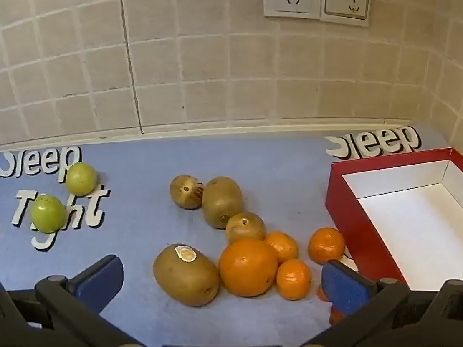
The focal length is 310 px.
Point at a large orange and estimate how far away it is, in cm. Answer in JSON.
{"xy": [249, 264], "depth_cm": 27.3}
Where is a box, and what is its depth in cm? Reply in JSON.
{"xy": [418, 219], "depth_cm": 35.7}
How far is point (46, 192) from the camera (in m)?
0.415
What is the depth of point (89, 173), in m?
0.407
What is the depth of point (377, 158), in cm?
36.2
